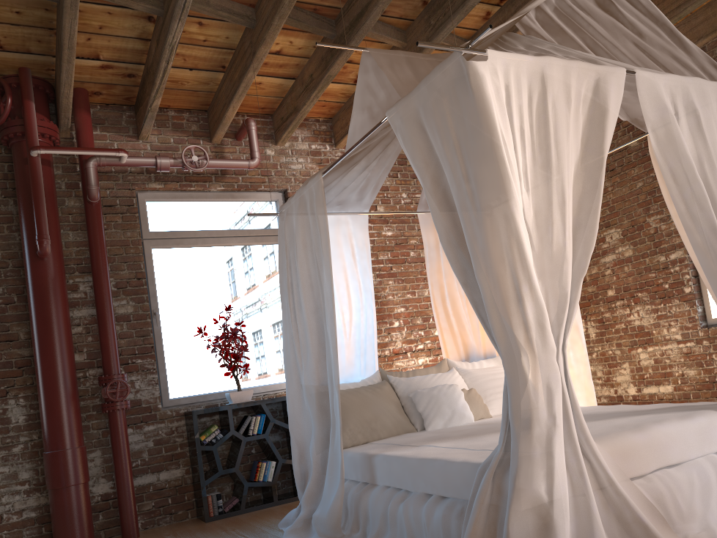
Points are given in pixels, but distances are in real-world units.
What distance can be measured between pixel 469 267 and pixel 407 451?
1.17m

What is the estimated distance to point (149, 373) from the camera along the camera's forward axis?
5.14 m

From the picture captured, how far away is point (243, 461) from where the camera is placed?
17.3 ft

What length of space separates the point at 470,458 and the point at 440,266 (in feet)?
7.72

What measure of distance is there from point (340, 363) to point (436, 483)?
1634 mm

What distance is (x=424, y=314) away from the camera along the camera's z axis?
633 centimetres

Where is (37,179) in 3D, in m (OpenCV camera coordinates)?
(-2.21, -0.60, 4.66)

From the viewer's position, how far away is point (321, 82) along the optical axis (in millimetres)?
5060

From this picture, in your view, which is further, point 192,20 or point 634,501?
point 192,20

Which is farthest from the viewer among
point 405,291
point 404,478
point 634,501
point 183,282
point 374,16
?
point 405,291

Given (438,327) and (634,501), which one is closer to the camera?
(634,501)

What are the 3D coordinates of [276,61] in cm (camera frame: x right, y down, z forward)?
(-64, -159, 520)

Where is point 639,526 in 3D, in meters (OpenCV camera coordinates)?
(1.05, 0.96, 2.29)

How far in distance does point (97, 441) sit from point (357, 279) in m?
2.31

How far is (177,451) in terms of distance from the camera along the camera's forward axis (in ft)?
16.7

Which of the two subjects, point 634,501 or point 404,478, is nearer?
point 634,501

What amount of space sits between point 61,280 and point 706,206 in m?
4.17

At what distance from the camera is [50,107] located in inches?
208

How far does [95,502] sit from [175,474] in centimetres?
59

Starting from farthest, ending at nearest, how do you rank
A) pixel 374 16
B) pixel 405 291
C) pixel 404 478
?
pixel 405 291, pixel 374 16, pixel 404 478

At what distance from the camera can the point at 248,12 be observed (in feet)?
14.7

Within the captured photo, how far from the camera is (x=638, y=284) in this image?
6.04 metres

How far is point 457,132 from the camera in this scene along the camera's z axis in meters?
2.63
